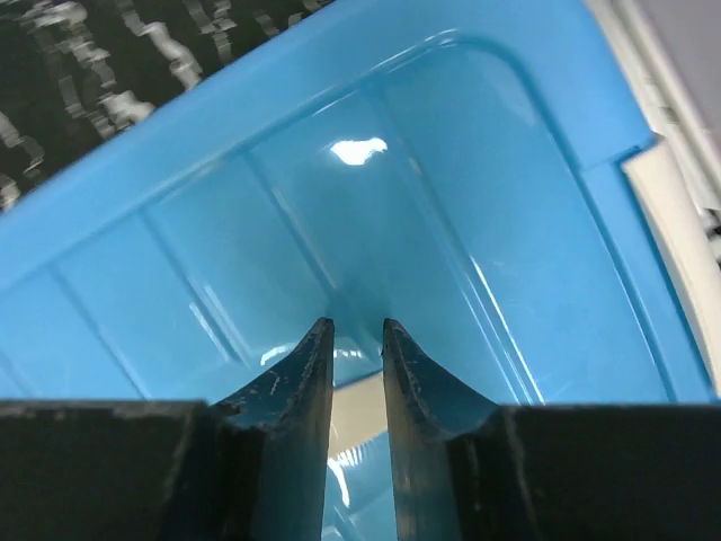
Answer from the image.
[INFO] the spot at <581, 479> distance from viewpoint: 3 cm
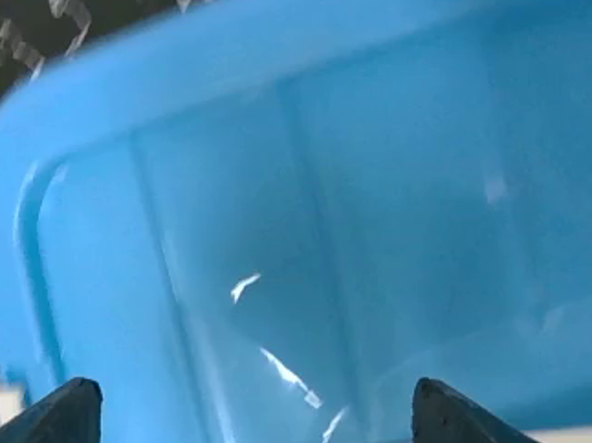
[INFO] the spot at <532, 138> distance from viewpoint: 15 cm
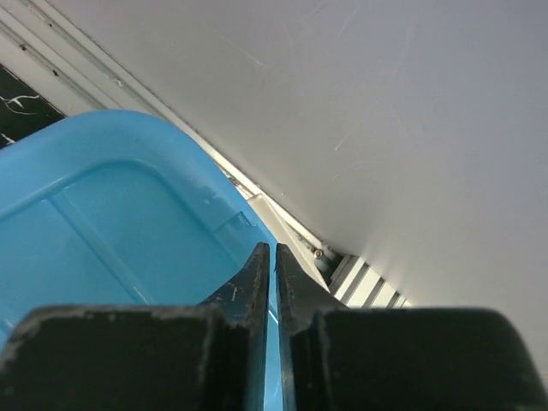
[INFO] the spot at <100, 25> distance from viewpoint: 28 cm
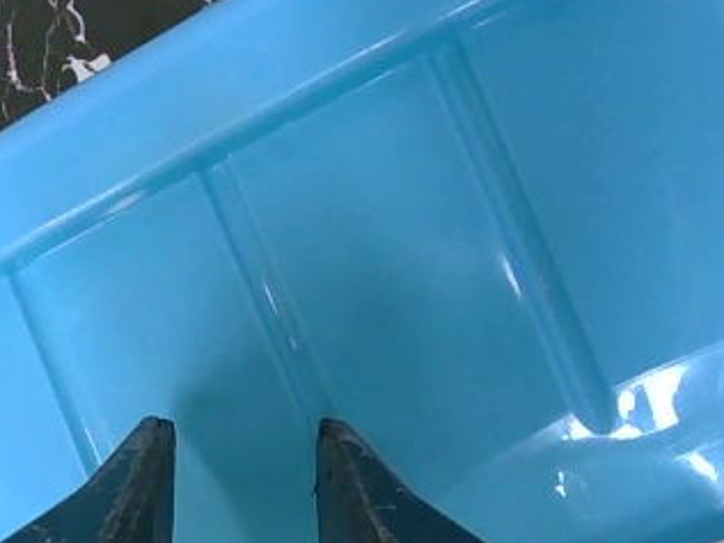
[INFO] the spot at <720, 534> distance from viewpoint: 13 cm
